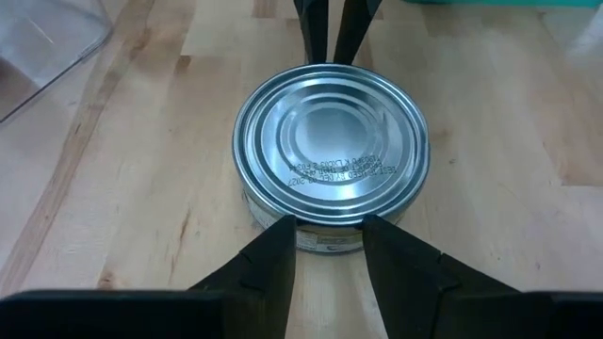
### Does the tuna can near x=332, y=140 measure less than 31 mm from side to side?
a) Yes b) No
b

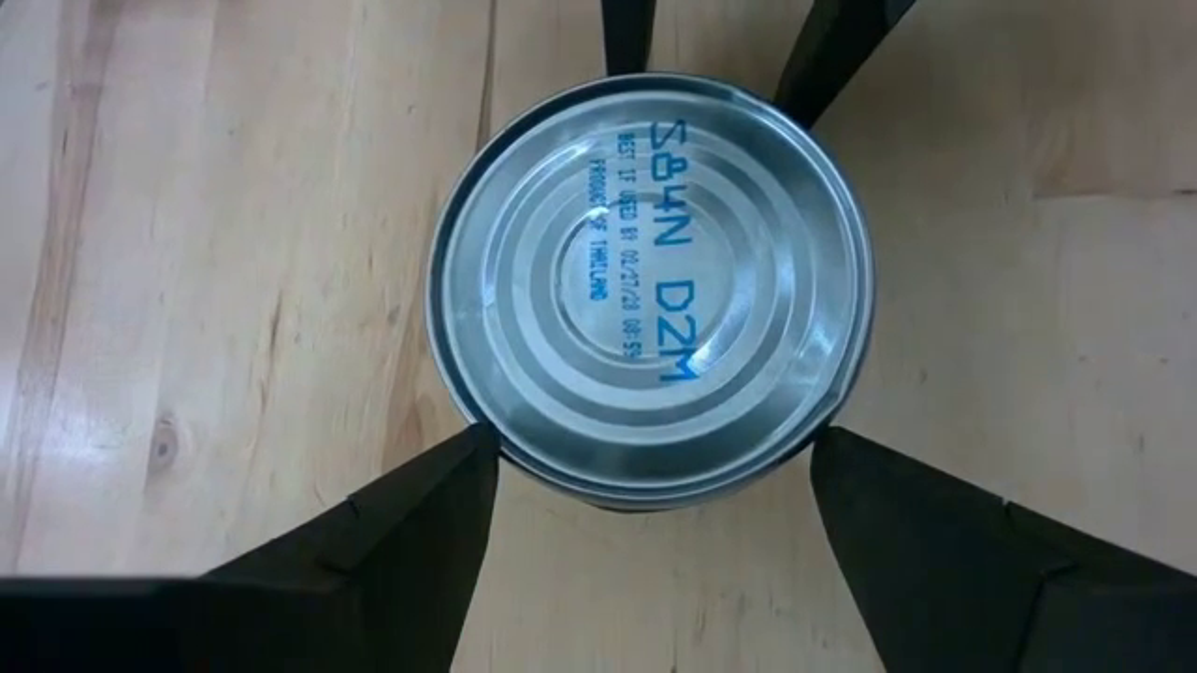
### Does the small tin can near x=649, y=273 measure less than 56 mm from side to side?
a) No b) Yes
a

